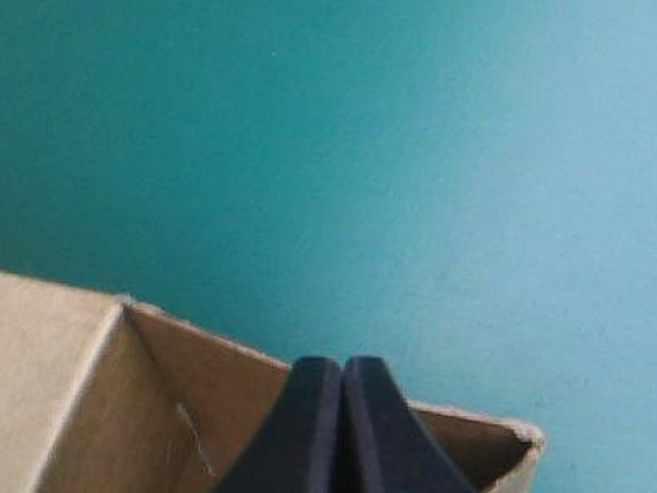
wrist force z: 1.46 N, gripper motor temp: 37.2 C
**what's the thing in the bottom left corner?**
an open brown box

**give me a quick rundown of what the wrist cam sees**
An open cardboard box sits along the bottom of the view, with two dark gripper fingers in front of it. The rest is a plain teal surface, lighter toward the right, with nothing else on it.

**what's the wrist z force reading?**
The wrist z force reads 1.46 N.

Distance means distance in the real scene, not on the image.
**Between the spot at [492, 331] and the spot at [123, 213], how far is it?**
18.4 cm

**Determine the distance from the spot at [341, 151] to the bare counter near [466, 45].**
Just about 7.8 cm.

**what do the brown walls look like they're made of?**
They look like cardboard.

